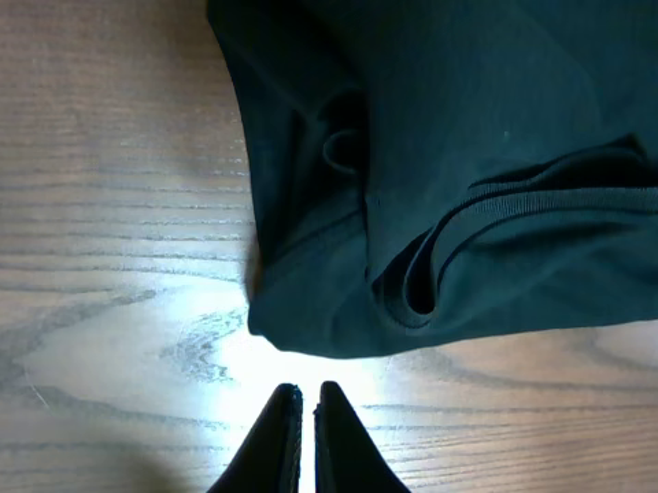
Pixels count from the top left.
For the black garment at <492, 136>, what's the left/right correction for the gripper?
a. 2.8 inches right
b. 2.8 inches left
a. 2.8 inches right
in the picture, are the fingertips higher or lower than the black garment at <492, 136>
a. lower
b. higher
a. lower
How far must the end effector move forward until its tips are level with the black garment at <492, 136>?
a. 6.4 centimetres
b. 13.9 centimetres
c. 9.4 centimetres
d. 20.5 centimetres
c. 9.4 centimetres
